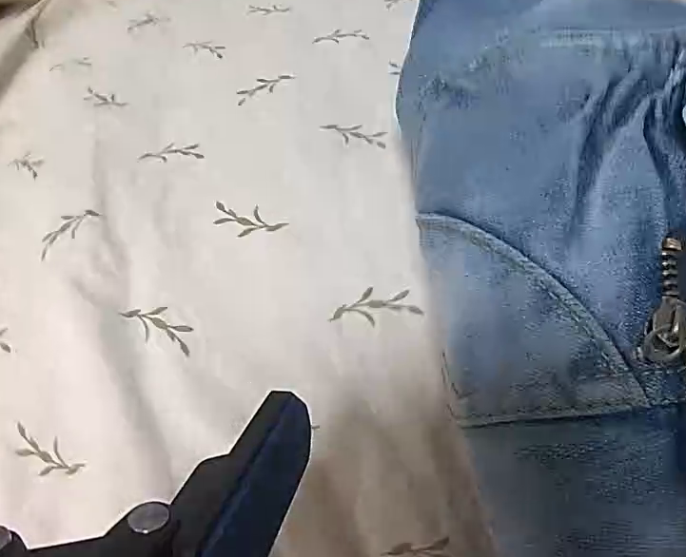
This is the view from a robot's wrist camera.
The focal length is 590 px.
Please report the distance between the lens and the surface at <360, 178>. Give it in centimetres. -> 21.0 centimetres.
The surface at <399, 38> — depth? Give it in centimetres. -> 26.7 centimetres.
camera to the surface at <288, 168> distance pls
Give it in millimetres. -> 214 millimetres.
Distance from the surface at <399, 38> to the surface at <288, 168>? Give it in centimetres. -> 10.3 centimetres.
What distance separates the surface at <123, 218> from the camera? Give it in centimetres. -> 20.2 centimetres.
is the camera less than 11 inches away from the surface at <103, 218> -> Yep.
